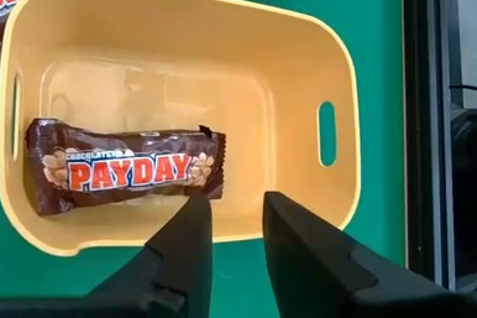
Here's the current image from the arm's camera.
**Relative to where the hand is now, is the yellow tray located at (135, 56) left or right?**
I'm going with left.

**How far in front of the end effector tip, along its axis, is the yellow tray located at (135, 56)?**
Looks like 116 mm.

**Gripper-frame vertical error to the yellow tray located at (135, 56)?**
You'd move 27 mm up.

